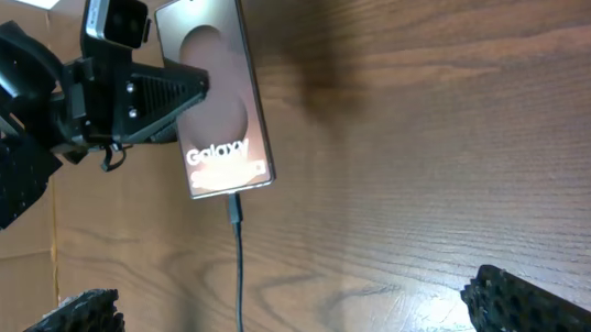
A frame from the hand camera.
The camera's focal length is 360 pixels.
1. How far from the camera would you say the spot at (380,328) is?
Roughly 33.3 centimetres
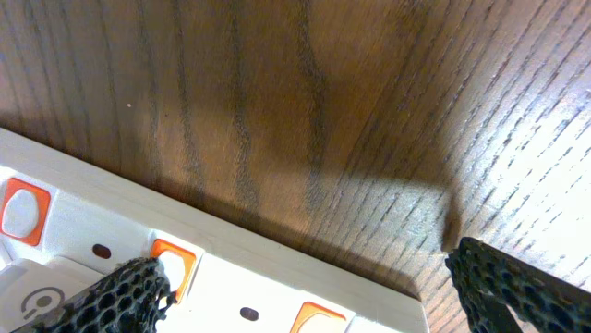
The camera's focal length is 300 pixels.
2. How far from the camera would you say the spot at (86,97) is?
Roughly 10.0 centimetres
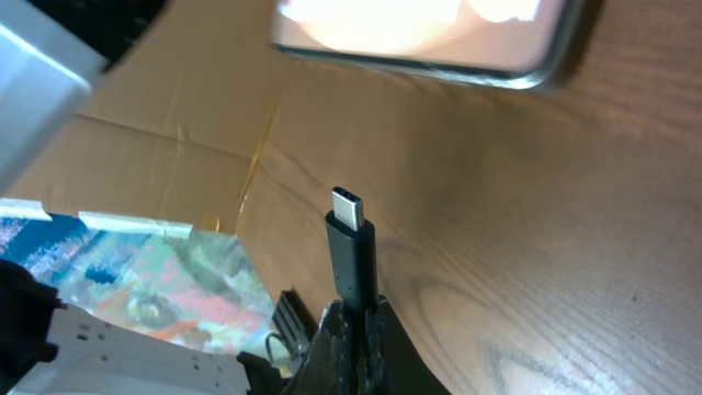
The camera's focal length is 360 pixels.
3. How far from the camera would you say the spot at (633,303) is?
Roughly 25.2 centimetres
